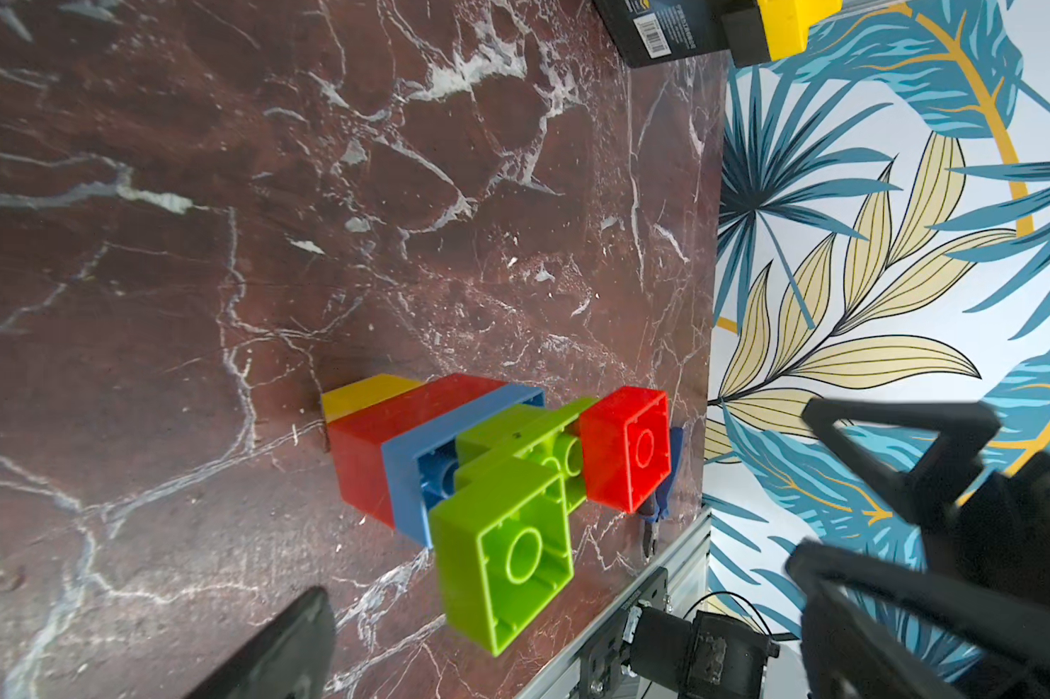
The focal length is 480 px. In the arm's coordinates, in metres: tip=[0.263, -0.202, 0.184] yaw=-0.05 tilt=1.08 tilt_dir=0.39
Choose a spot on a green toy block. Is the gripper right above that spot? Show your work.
Green toy block: pixel (478, 470)
Going straight down, the gripper lands at: (455, 560)
Error right in the image ≈ 0.026 m
Error up in the image ≈ 0.009 m
Image right, in the arm's axes = (cos(yaw), sin(yaw)) = (cos(-0.05), sin(-0.05)) = (0.999, -0.050)
Image up, in the arm's axes = (-sin(yaw), cos(yaw)) = (0.050, 0.999)
Move = error right × image right + error up × image up = 0.026 × (0.999, -0.050) + 0.009 × (0.050, 0.999) = (0.026, 0.008) m
New position = tip + move = (0.263, -0.202) + (0.026, 0.008) = (0.289, -0.194) m
Distance to move = √(0.026² + 0.008²) = 0.027 m
Lined up (within 0.02 m)? 0.027 ≥ 0.02, so no
